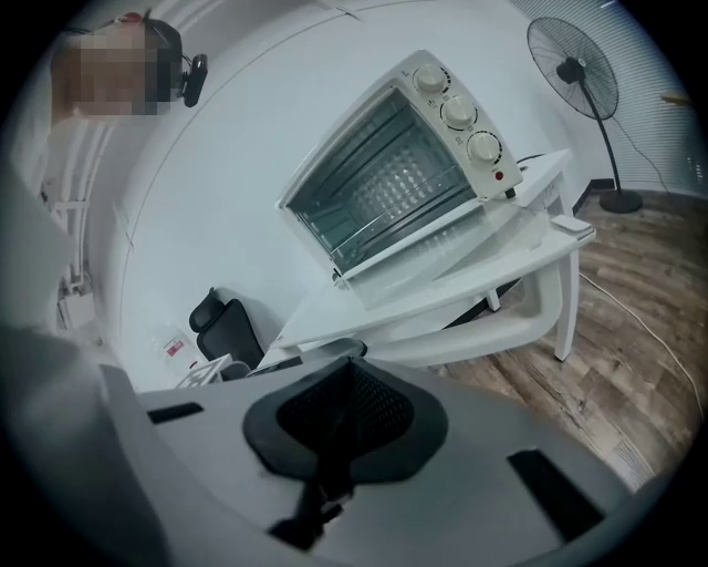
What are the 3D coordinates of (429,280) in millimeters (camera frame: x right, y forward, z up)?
(112, 232, -3)

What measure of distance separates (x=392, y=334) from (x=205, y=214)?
1310mm

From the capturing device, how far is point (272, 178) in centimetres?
70.5

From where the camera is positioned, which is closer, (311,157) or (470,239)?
(470,239)

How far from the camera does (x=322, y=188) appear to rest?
1.229 feet

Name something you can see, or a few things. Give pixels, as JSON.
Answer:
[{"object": "standing fan", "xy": [576, 66]}]

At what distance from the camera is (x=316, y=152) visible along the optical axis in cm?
25.3

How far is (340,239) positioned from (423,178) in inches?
11.38

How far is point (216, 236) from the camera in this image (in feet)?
2.580

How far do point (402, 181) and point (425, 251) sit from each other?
0.292 meters

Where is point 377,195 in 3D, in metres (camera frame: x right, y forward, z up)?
(0.076, 0.489, 0.260)

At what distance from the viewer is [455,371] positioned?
724mm

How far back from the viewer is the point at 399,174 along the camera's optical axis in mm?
429

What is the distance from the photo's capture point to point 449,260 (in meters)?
0.222

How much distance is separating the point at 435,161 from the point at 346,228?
0.308m

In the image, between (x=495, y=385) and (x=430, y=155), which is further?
(x=495, y=385)

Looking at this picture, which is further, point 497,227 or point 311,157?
point 311,157

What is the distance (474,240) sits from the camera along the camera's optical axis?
211mm
